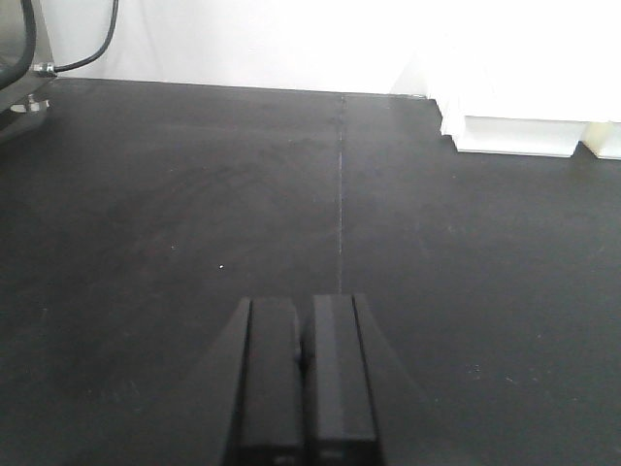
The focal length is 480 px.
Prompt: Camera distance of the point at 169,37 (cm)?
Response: 73.0 centimeters

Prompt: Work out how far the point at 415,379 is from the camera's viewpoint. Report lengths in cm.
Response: 29.2 centimeters

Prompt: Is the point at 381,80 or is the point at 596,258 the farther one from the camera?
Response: the point at 381,80

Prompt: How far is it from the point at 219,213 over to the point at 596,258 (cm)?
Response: 32.5 centimeters

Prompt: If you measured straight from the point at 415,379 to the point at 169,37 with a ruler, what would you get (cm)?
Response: 63.2 centimeters

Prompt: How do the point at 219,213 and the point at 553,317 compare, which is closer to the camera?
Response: the point at 553,317

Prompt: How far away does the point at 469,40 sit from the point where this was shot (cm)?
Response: 68.5 centimeters

